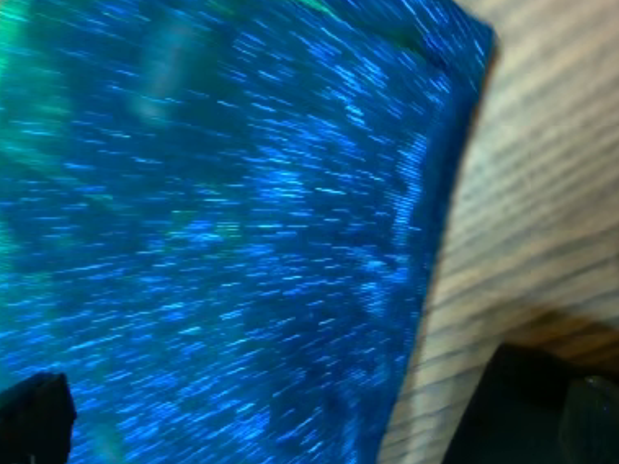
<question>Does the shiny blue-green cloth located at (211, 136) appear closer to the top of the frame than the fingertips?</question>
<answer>yes</answer>
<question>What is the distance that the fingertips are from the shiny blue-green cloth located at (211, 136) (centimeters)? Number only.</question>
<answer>14.3</answer>
